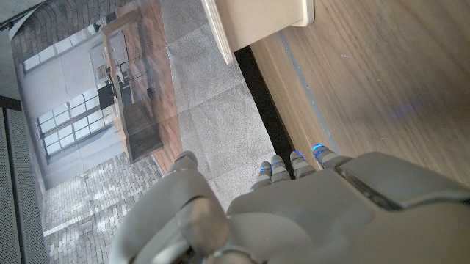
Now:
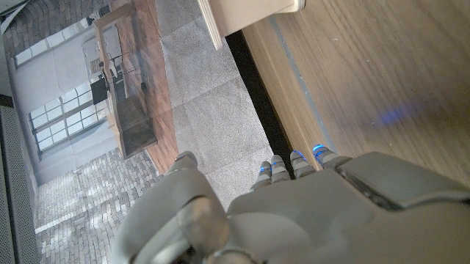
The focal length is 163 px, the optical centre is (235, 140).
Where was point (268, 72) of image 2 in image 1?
[273, 78]
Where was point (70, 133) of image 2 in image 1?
[78, 137]
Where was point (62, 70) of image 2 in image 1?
[69, 75]
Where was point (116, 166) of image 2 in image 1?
[122, 171]
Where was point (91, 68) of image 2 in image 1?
[98, 74]
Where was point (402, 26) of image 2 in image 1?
[413, 52]
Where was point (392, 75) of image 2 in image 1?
[402, 95]
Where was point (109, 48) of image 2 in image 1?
[116, 54]
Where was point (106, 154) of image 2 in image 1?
[112, 158]
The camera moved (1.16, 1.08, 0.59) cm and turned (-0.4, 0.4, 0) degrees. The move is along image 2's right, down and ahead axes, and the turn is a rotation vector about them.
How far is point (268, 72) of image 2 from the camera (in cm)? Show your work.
Match in image 1: (273, 78)
Lens distortion: small, but non-square pixels can throw off triangulation
Estimated depth ≈ 41.8 cm
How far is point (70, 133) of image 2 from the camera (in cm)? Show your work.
Match in image 1: (78, 137)
Lens distortion: small
With the camera's turn undone = (78, 137) rotated by (0.4, -0.4, 0) degrees = (76, 136)
Disparity in x = 76 - 70 = 6 px, too small to triangulate
Estimated depth ≈ 55.4 cm
